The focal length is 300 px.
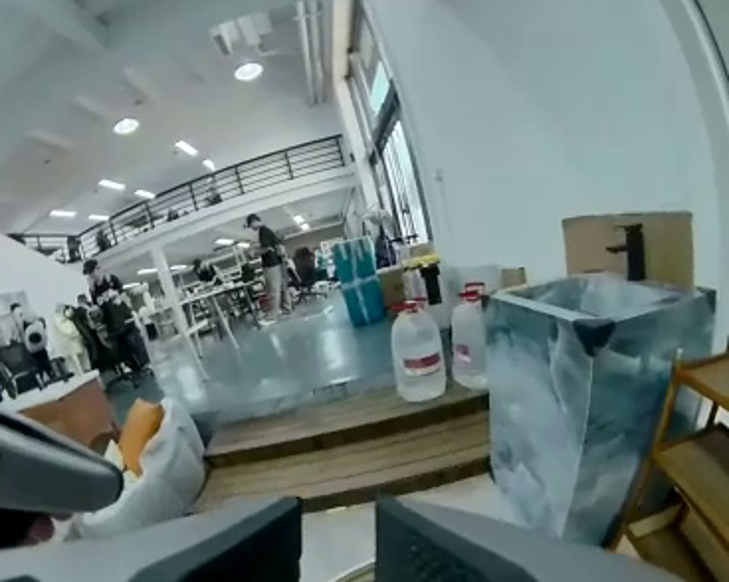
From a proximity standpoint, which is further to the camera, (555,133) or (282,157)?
(282,157)

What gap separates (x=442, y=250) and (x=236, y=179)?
17.805ft

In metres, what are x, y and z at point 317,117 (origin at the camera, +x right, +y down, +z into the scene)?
(-0.972, -3.903, 6.430)

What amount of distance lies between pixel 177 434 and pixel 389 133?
14.914ft

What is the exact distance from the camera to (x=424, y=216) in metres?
3.78

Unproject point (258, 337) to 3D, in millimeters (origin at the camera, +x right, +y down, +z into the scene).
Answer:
(-1325, 555, 3563)

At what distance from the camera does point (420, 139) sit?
2.57 m

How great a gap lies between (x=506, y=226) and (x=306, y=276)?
497.1cm

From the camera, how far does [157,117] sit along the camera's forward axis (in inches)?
200.94

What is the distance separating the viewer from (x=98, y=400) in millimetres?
1459

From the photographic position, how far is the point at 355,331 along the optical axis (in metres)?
2.83

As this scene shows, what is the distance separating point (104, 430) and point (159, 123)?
249.05 inches

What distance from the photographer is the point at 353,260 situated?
2968mm

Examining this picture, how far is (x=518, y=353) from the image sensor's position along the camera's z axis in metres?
0.81

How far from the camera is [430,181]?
2.63 meters

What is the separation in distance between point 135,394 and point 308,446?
219.5 cm

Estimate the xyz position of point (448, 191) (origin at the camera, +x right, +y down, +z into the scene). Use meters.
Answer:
(0.650, -0.786, 2.321)

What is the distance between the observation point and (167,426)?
3.801 feet

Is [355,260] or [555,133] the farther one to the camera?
[355,260]

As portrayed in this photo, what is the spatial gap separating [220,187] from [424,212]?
494.5cm

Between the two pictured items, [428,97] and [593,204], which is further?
[428,97]

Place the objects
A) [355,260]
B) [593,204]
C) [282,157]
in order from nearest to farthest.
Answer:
[593,204]
[355,260]
[282,157]

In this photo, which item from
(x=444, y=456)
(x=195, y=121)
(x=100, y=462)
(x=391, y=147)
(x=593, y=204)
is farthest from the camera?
(x=195, y=121)
